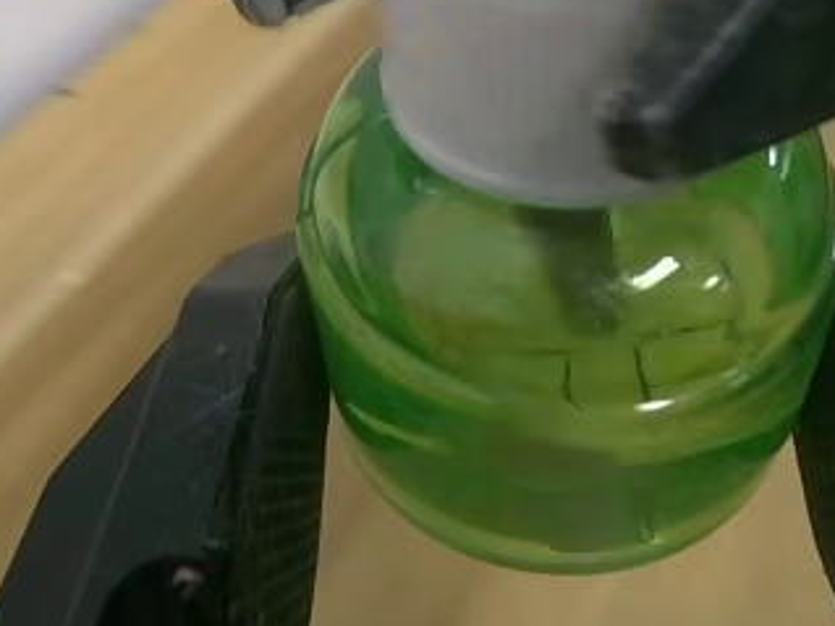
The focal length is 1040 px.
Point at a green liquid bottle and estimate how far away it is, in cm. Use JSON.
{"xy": [566, 388], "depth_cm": 7.0}
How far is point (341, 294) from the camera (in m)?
0.07
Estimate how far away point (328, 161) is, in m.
0.08
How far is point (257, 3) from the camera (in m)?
0.07
